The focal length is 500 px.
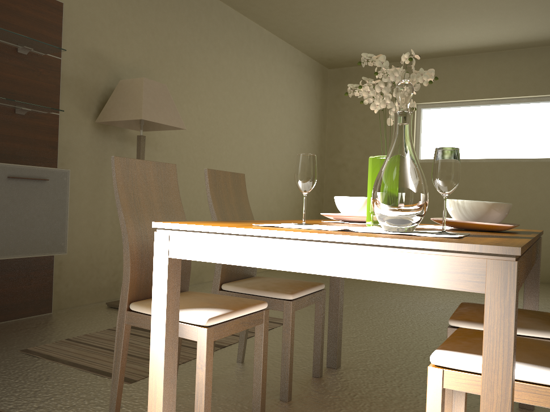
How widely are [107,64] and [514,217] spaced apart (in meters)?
5.23

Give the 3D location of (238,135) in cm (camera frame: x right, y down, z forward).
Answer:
(-42, -80, 574)

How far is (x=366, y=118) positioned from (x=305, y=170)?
6.15 m

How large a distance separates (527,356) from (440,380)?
234 millimetres

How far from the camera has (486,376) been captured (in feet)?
3.43

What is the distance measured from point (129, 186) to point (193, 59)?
335cm

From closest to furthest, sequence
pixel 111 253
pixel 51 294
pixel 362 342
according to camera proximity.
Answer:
pixel 362 342
pixel 51 294
pixel 111 253

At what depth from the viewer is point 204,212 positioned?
17.2 ft

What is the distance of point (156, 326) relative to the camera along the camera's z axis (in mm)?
1502

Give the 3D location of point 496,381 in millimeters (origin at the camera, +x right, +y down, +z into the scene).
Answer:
(460, 364, 1037)

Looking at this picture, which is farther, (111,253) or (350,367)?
(111,253)

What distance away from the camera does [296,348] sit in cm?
301

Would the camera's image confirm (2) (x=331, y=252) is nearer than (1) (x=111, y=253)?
Yes

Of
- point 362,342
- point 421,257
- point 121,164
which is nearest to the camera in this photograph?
point 421,257

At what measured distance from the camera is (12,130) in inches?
132

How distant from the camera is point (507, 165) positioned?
21.5ft

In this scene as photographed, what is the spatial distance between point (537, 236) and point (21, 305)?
10.6 ft

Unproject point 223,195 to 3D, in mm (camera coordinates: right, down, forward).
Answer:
(-256, -54, 2511)

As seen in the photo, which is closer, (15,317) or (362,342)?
(362,342)

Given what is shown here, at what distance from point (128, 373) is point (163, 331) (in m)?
1.13

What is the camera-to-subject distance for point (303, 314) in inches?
156

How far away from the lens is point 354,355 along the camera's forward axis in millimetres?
2907

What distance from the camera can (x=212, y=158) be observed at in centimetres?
533
